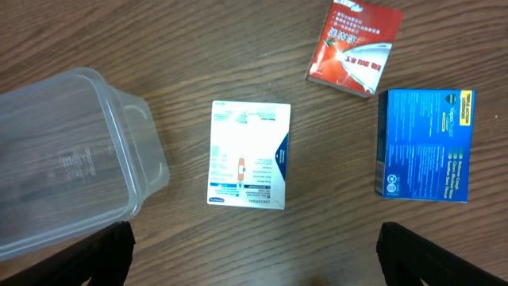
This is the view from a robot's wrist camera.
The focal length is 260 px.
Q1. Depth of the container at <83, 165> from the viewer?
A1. 31.9 centimeters

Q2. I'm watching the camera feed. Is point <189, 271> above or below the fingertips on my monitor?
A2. below

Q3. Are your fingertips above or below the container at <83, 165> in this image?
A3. below

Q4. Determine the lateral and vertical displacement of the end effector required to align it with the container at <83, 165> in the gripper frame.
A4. 21.1 centimeters to the left and 8.8 centimeters down

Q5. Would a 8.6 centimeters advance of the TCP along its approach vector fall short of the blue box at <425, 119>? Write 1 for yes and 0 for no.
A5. 1

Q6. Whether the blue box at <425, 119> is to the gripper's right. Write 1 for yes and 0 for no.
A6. 1

